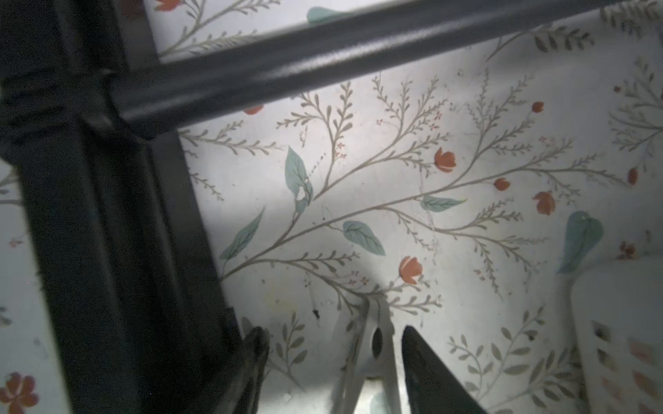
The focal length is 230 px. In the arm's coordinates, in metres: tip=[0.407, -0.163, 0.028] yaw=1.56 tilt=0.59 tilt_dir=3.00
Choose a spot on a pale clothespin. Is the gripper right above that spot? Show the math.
Pale clothespin: at (377, 344)
Where the gripper would land: (329, 327)
Gap right in the image ≈ 0.019 m
Gap up in the image ≈ -0.004 m
Image right, in the arm's axes = (cos(yaw), sin(yaw)) = (cos(1.56), sin(1.56)) = (0.011, 1.000)
Image up, in the arm's axes = (-sin(yaw), cos(yaw)) = (-1.000, 0.011)
Move = gap right × image right + gap up × image up = 0.019 × (0.011, 1.000) + (-0.004) × (-1.000, 0.011) = (0.004, 0.019) m
Target = tip + move = (0.407, -0.163) + (0.004, 0.019) = (0.411, -0.144) m
Length of the move = √(0.004² + 0.019²) = 0.019 m
Lined up (within 0.02 m)? 0.019 < 0.02, so yes
